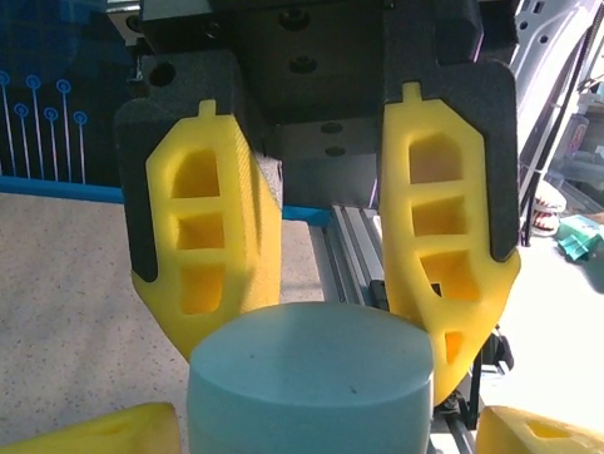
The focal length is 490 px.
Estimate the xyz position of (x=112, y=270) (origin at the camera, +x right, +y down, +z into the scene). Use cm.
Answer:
(-20.4, 4.7, 53.0)

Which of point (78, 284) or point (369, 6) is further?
point (78, 284)

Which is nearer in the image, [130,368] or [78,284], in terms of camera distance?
[130,368]

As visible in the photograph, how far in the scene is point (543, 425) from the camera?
0.076 metres

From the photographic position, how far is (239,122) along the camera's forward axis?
0.108 m

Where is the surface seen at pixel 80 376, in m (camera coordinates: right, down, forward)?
(-0.180, 0.122, 0.395)

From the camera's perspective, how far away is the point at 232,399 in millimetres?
66

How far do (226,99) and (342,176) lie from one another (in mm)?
656

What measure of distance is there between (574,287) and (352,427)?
714 millimetres

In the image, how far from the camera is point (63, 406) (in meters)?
0.367

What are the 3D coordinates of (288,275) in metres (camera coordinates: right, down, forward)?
(-0.015, 0.057, 0.577)

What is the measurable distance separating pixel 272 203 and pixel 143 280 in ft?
0.125

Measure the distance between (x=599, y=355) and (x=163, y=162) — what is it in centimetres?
59.2

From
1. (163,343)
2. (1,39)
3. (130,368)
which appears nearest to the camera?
(130,368)

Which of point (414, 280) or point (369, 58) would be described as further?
point (369, 58)

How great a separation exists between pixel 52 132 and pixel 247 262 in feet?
2.229

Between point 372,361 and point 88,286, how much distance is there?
0.481 m

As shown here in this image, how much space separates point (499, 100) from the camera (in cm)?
9.6

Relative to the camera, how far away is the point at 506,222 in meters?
0.095

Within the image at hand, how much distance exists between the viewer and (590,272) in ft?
2.340

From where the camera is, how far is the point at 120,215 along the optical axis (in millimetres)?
641

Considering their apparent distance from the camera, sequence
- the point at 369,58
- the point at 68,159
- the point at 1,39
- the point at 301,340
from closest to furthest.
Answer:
the point at 301,340, the point at 369,58, the point at 1,39, the point at 68,159

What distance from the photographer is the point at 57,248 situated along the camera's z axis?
55.0cm
